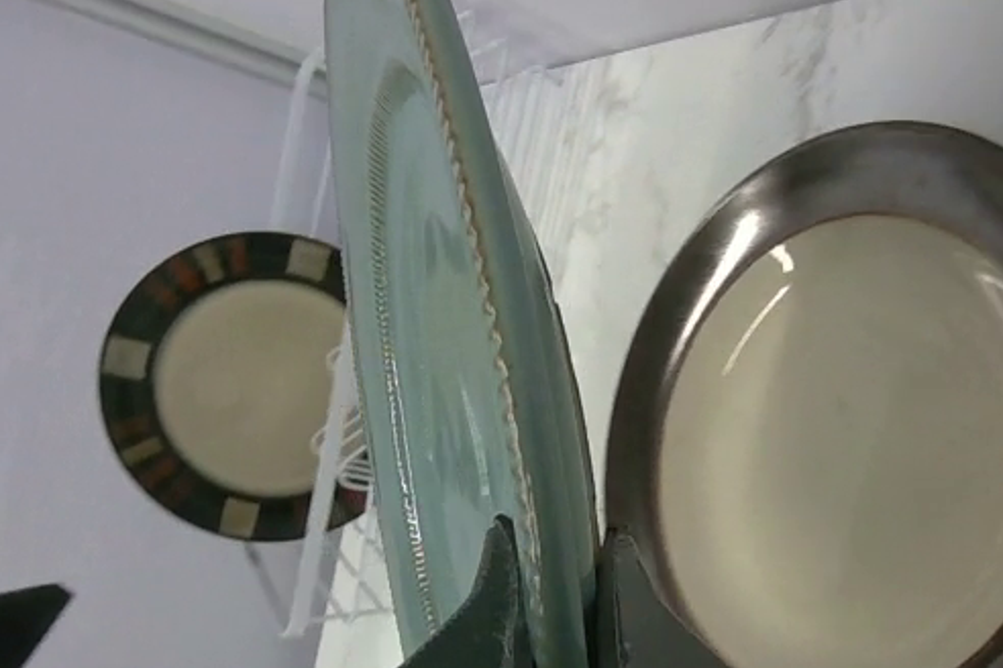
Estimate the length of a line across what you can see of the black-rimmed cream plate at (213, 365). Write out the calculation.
True size ≈ 20.5 cm
Edges: (188, 521), (241, 233)
Size in pixels = √((241 - 188)² + (521 - 233)²) = 293 px
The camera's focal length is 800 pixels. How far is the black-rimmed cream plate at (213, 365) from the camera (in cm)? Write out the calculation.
Distance from the camera = focal length · true size / size in pixels = 800 · 20.5 / 293 = 56.0 cm
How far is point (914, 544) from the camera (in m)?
0.265
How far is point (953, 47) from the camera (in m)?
0.276
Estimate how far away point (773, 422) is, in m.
0.326
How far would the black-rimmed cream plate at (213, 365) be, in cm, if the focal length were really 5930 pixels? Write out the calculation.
Distance from the camera = focal length · true size / size in pixels = 5930 · 20.5 / 293 = 414.9 cm
